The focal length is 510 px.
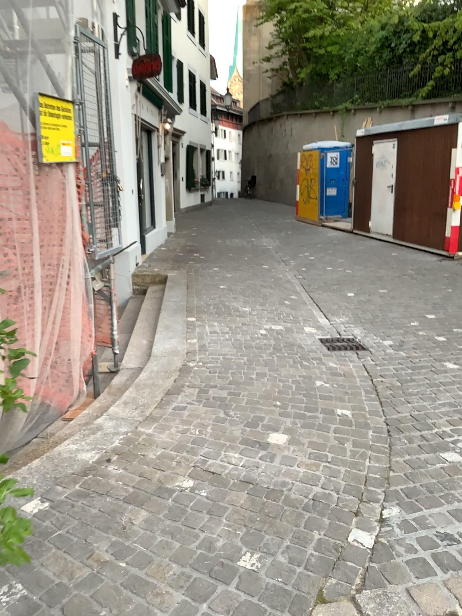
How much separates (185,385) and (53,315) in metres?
1.07

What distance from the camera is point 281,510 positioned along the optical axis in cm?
240

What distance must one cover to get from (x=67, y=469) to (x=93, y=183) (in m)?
2.31

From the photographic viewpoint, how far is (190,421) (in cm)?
323

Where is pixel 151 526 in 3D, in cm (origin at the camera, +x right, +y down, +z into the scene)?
(-36, 98, 228)

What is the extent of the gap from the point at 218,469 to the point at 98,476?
0.62 meters

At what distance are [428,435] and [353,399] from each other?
2.04ft

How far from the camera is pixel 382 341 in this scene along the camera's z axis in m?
4.81

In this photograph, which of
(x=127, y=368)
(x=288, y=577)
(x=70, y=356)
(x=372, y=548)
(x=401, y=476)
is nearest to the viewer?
(x=288, y=577)

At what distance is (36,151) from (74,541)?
7.64ft

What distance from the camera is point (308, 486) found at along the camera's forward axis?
2.59 m

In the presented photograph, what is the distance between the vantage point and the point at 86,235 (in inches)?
155

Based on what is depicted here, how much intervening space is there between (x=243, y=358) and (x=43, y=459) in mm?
1931

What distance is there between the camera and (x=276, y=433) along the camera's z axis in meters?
3.10

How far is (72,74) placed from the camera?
3633mm

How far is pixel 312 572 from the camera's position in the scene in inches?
80.3

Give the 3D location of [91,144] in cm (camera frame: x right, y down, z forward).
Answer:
(-110, -126, 402)

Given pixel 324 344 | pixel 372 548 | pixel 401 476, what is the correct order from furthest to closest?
pixel 324 344 > pixel 401 476 > pixel 372 548

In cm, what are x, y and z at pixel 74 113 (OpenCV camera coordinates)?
(-110, -135, 360)

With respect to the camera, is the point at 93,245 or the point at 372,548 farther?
the point at 93,245

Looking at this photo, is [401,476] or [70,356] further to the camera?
[70,356]

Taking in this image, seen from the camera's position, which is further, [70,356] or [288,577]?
[70,356]

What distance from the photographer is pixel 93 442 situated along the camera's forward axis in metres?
2.97
